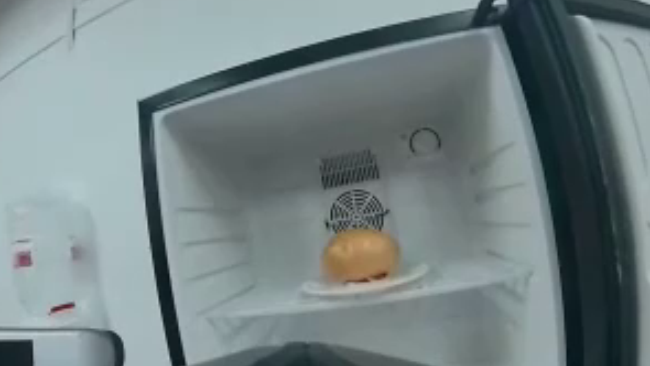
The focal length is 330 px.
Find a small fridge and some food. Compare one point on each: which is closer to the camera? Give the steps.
Small fridge: at (543, 142), depth ≈ 25.9 cm
Food: at (355, 256), depth ≈ 37.1 cm
Depths: 25.9 < 37.1
Closer: small fridge
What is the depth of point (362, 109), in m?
0.438
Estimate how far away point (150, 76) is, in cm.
119.6
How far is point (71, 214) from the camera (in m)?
1.147
